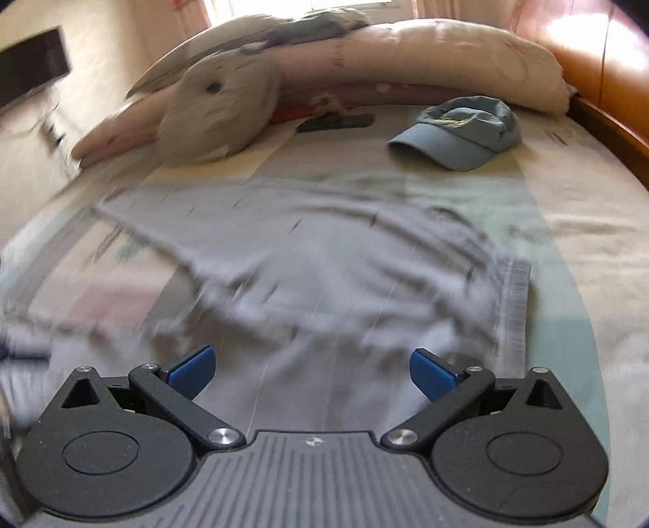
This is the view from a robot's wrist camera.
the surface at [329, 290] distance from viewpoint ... 25 centimeters.
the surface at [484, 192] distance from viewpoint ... 32 centimeters.
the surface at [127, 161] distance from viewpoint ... 82 centimeters.
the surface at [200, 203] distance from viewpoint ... 44 centimeters.
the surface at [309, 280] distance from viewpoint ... 26 centimeters.
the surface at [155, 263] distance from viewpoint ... 35 centimeters.
